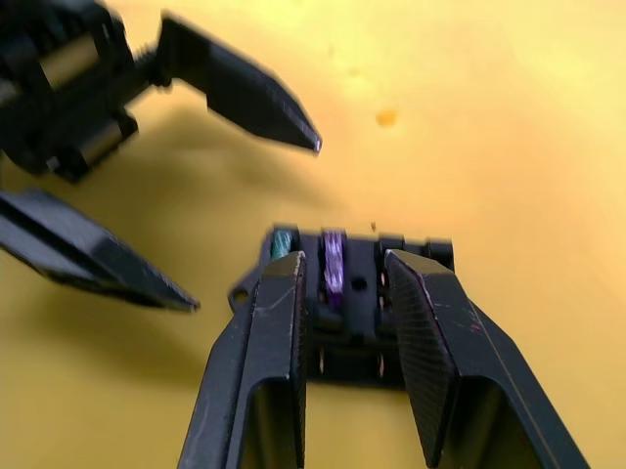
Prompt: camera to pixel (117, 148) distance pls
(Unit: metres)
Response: 0.162

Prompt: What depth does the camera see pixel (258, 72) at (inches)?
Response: 5.7

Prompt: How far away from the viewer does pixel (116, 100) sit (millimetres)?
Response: 145

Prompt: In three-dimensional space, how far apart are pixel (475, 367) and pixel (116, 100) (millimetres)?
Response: 150

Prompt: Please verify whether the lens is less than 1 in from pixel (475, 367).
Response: no

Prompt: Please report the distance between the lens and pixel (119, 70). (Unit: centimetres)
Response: 13.8

